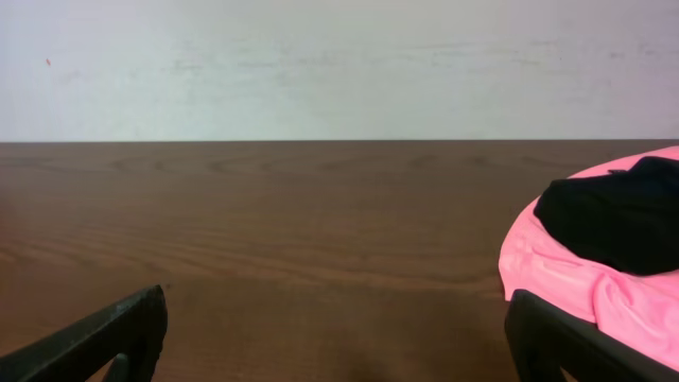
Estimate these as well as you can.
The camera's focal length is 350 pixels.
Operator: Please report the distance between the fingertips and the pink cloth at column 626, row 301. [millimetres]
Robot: 314
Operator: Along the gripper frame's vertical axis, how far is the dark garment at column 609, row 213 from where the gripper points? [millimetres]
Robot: down 100
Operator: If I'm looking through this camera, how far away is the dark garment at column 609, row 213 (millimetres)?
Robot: 357
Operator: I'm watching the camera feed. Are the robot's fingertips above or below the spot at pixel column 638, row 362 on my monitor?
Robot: above
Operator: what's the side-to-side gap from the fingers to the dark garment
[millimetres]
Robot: right 285
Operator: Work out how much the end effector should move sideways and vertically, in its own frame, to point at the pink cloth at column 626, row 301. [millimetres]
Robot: right 241 / down 133
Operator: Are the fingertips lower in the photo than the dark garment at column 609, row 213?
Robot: yes
